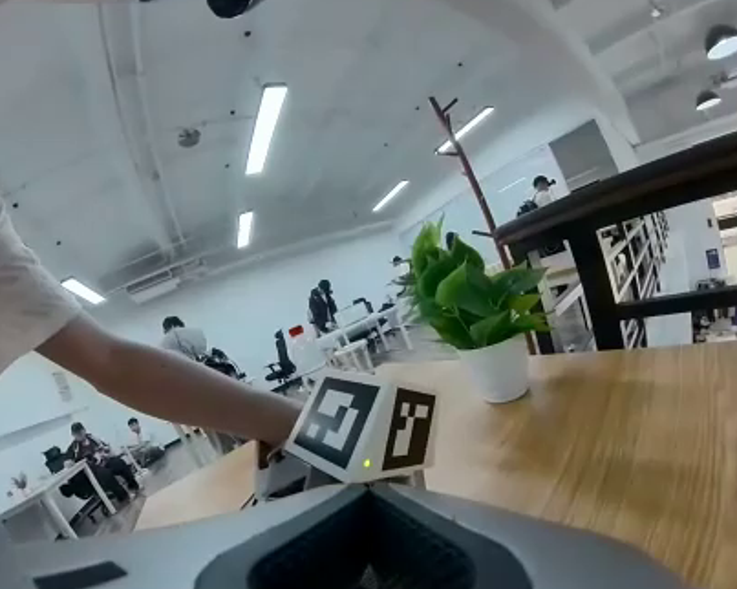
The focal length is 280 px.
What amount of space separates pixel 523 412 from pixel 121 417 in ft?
22.255

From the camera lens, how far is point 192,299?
17.464 feet

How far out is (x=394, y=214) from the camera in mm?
7167

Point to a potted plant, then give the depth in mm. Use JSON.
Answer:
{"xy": [481, 317], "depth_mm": 362}

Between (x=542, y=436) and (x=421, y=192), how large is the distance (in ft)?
22.572

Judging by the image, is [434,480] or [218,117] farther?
[218,117]

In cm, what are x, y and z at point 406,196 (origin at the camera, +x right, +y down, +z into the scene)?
(94.2, -244.8, 688.5)

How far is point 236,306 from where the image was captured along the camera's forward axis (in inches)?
223.37

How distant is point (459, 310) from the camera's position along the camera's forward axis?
37.6 centimetres

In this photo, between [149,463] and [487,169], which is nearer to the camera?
[149,463]

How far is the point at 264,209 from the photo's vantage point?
19.056 feet

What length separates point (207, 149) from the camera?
3.354 meters

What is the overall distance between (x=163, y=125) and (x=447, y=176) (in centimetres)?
524.8

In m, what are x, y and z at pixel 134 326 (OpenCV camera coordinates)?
(-4.780, 0.454, 4.668)

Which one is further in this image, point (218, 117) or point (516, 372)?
point (218, 117)

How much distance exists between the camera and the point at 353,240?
7090 millimetres

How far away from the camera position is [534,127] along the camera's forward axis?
4305 millimetres

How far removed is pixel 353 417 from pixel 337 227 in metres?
6.884
